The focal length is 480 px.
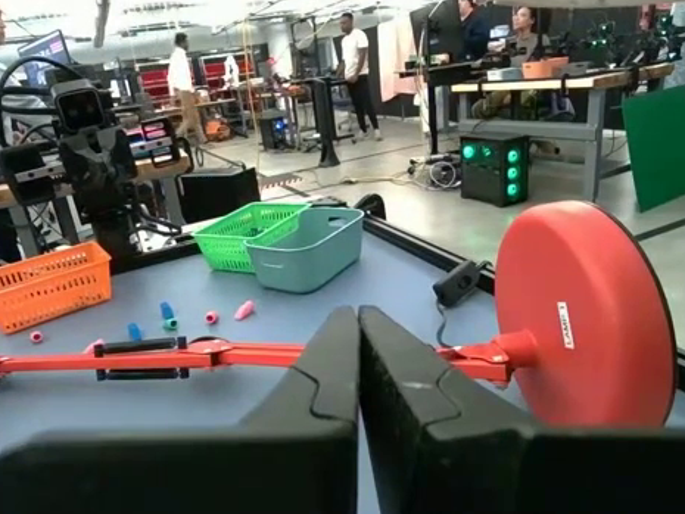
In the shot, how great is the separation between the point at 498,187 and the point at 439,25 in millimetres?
1430

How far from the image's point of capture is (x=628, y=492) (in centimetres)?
3.7

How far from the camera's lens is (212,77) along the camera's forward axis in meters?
5.122

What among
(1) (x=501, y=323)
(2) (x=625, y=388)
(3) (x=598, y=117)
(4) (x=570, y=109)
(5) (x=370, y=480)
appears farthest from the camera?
(4) (x=570, y=109)

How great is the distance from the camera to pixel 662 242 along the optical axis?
2.589m

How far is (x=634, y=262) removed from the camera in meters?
0.238

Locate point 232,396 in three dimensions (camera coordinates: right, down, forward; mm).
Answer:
(-91, 114, 386)

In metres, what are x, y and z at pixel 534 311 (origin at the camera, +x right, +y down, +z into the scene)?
(0.118, 0.034, 0.305)

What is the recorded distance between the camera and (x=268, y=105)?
17.820 ft

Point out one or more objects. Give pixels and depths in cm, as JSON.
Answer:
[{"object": "smooth teal tub", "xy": [310, 255], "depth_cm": 53.3}]

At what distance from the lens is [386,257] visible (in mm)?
629

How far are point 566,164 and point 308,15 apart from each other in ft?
9.929

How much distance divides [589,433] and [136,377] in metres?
0.428

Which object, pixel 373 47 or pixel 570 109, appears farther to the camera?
pixel 373 47

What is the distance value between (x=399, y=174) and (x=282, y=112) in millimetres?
1745

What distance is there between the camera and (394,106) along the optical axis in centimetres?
615.1

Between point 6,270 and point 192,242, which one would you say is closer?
point 6,270

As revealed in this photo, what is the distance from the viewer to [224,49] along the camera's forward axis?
502.7cm
